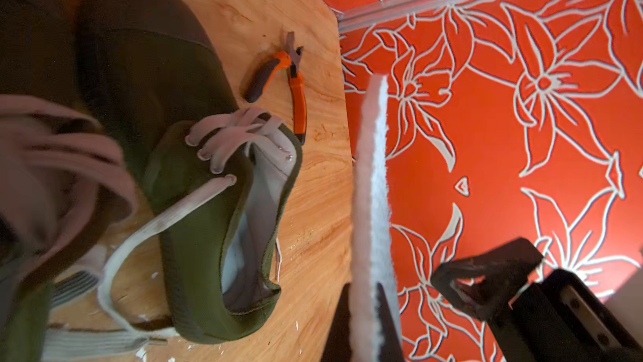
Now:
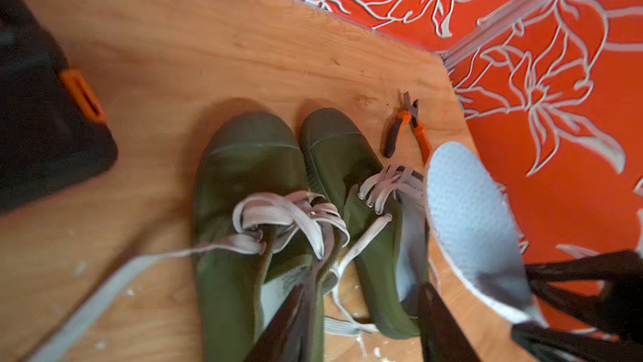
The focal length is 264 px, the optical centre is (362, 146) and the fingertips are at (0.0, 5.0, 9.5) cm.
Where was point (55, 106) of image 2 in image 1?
out of view
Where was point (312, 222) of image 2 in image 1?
[19, 168]
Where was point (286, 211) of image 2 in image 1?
out of view
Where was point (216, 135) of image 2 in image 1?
out of view
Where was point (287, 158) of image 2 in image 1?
[14, 19]
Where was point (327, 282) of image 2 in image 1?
[72, 283]
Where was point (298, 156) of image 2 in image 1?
[53, 30]
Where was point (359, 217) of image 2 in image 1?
[179, 174]
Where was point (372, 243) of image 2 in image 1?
[194, 214]
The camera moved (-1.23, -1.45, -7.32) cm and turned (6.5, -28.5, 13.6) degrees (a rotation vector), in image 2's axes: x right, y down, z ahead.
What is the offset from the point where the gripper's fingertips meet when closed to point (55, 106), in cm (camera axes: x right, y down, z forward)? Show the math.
In image 1: out of view, so can't triangulate
Estimated depth: about 15.1 cm
Right of the camera: about -17.6 cm
Down from the camera: about -2.1 cm
Offset = (right, down, depth) - fingertips = (-17.6, -2.1, 15.1) - (0.0, 5.0, 9.5) = (-17.6, -7.1, 5.6) cm
Between the fingers? no
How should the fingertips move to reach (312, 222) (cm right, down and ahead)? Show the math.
In image 1: (19, 168)
Lens distortion: small
Without the rotation = (19, 168) rotated by (-6.5, 28.5, -13.6) degrees = (252, 229)
Disparity in x = 252 - 312 = -60 px
Pixels from centre = 252 - 362 = -110 px
Depth = (focal length * move right - pixels from centre * move ahead) / disparity = (264 * (-1.23) - (-110) * (-7.32)) / (-60) = (-324.72 - 805.2) / (-60) = -1129.92 / (-60) = 18.8 cm
Right of the camera: about -3.6 cm
Down from the camera: about 5.0 cm
Offset = (right, down, depth) - fingertips = (-3.6, 5.0, 18.8) - (0.0, 5.0, 9.5) = (-3.6, 0.0, 9.3) cm
Between the fingers? no
